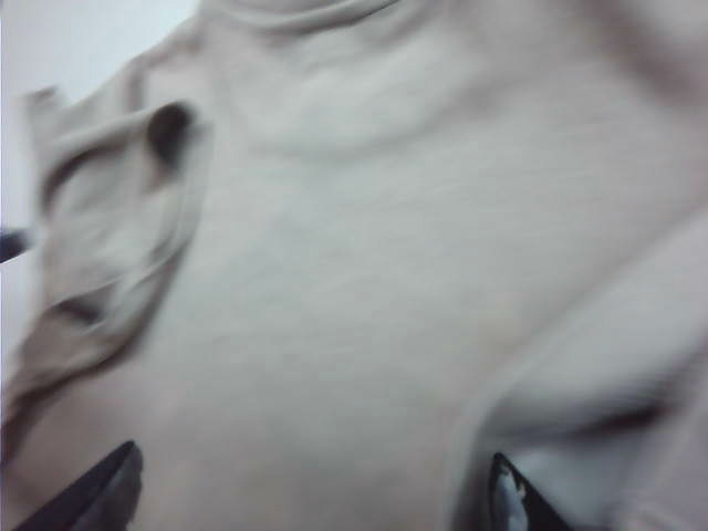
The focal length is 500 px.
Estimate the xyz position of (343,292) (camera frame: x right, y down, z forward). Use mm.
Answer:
(-7, 12, 205)

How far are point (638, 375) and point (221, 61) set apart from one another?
0.258 m

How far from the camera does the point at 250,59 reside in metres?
0.268

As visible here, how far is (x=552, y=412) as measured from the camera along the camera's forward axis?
0.145 meters

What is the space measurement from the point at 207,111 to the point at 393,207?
151 mm

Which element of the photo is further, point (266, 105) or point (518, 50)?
point (266, 105)

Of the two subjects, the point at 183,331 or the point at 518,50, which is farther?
the point at 183,331

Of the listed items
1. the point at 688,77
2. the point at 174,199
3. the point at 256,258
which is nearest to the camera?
the point at 688,77

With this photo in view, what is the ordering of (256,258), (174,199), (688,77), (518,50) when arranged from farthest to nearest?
(174,199)
(256,258)
(518,50)
(688,77)

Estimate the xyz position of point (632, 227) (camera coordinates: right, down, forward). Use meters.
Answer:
(0.076, -0.010, 0.141)

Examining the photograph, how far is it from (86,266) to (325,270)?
185mm

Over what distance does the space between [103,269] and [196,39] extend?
150 mm

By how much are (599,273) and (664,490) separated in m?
0.058

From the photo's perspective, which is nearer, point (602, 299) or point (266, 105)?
point (602, 299)

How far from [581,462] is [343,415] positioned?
8.7cm

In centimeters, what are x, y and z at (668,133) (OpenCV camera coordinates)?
(8.4, -3.6, 13.8)

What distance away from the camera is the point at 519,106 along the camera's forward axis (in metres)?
0.167

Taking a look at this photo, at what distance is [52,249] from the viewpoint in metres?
0.335

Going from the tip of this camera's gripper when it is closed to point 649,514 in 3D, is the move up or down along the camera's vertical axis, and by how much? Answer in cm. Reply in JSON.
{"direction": "down", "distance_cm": 2.7}

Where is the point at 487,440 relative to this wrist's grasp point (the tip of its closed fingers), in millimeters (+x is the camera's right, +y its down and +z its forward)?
(49, 18, 62)

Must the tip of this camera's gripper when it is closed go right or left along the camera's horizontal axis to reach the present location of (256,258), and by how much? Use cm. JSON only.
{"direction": "left", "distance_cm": 4.1}

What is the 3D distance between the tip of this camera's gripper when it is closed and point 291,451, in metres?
0.121

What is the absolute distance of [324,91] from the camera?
0.744 ft

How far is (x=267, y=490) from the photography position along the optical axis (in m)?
0.217

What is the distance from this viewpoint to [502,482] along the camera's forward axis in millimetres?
93

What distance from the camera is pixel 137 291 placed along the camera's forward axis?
0.283m

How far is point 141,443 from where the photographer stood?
0.277m
